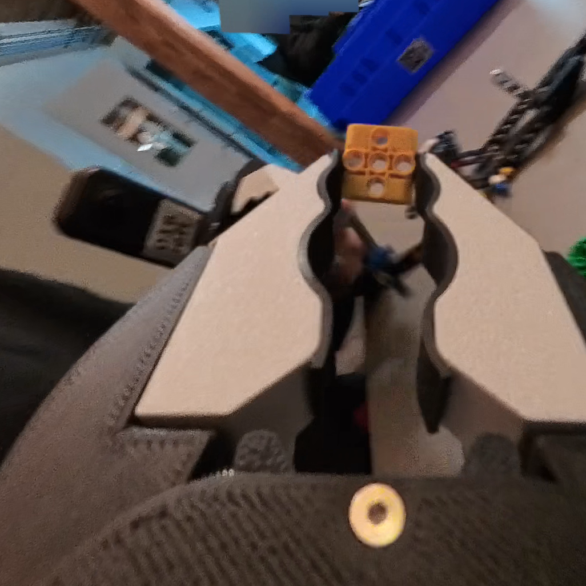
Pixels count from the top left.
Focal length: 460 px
What distance separates point column 500, row 15 from point column 350, row 276 in millimeters?
345 millimeters.
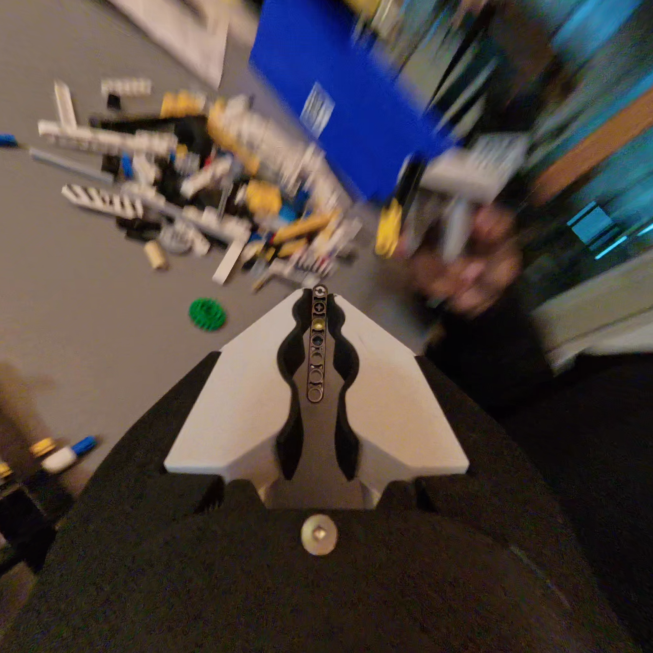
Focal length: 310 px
What distance separates point column 116, row 432 from point column 292, row 231 in millimeters?
189 millimeters.
